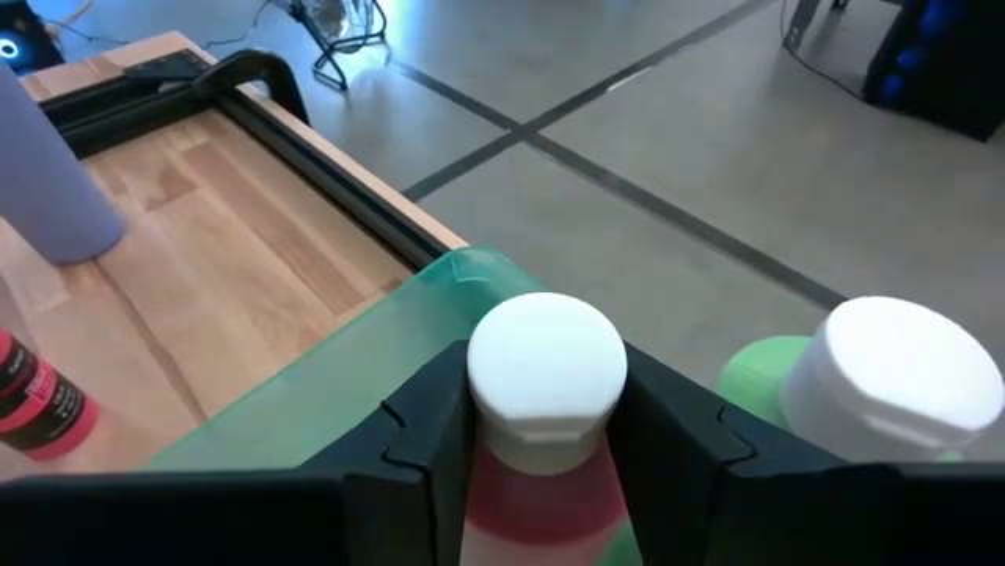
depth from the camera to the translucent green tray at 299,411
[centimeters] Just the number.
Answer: 21.0
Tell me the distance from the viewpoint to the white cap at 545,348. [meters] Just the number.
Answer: 0.088
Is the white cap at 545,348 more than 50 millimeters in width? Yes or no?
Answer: No
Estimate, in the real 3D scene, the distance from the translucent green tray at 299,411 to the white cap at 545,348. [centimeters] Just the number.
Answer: 15.8
